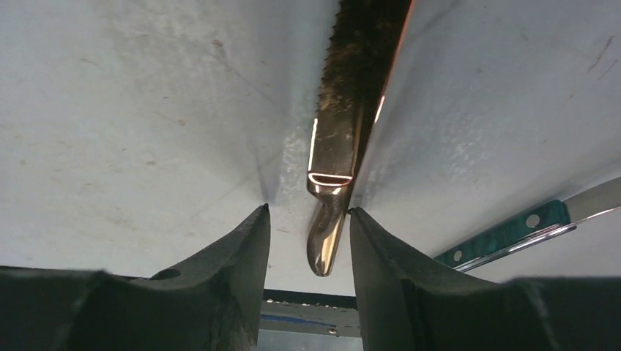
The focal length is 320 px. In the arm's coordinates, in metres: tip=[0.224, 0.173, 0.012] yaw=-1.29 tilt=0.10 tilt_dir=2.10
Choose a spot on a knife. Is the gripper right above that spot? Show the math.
Knife: at (333, 146)
Spot straight below the gripper: (310, 205)
Offset right in the picture ≈ 0.009 m
Offset up in the picture ≈ 0.045 m
Picture right, in the arm's axes = (cos(yaw), sin(yaw)) = (cos(-1.29), sin(-1.29)) = (0.277, -0.961)
Picture up, in the arm's axes = (-sin(yaw), cos(yaw)) = (0.961, 0.277)
Move = offset right × picture right + offset up × picture up = 0.009 × (0.277, -0.961) + 0.045 × (0.961, 0.277) = (0.046, 0.004) m
New position = tip + move = (0.224, 0.173) + (0.046, 0.004) = (0.270, 0.177) m
Distance to move = √(0.046² + 0.004²) = 0.046 m
Lined up (within 0.02 m)? 0.046 ≥ 0.02, so no
